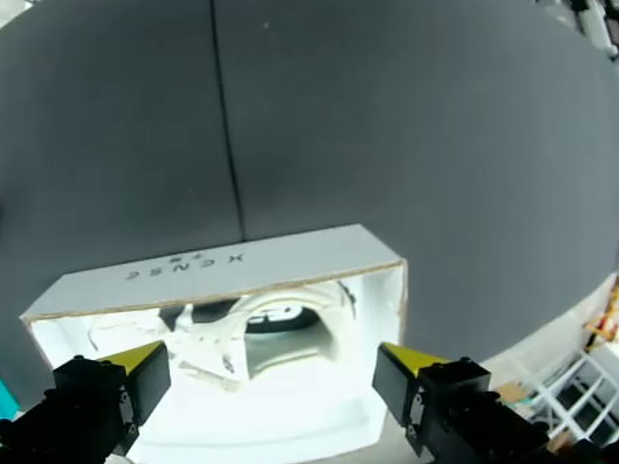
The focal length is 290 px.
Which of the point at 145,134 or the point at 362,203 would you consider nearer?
the point at 145,134

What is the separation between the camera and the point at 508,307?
0.429 metres

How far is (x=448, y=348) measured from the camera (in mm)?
419

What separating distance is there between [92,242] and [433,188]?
0.405 m

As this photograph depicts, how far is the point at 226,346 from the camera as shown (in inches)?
8.35

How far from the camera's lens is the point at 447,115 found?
11.85 inches

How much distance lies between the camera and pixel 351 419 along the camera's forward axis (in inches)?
14.58

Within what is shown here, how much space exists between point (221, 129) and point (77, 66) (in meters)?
0.192

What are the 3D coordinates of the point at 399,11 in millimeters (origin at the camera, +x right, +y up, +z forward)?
(113, 254, 253)

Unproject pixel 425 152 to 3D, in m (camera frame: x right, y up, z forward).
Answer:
(0.136, 0.091, 0.309)

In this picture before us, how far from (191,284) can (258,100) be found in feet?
0.601

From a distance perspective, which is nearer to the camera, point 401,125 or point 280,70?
point 280,70

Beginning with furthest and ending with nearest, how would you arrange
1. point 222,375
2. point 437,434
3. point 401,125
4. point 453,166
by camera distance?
point 453,166 → point 401,125 → point 222,375 → point 437,434

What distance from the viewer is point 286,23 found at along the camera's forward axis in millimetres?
239

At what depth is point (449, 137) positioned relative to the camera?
1.015 feet

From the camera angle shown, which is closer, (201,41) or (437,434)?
(437,434)

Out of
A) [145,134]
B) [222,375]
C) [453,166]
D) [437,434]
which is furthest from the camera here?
[453,166]

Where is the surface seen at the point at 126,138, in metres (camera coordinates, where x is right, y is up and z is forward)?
(-0.182, 0.097, 0.241)

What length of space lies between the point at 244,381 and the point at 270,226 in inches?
6.17

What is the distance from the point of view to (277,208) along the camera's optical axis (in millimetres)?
295

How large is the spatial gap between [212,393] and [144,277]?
0.708 ft

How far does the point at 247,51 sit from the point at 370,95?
13.4 centimetres

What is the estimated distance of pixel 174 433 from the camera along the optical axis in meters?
0.343
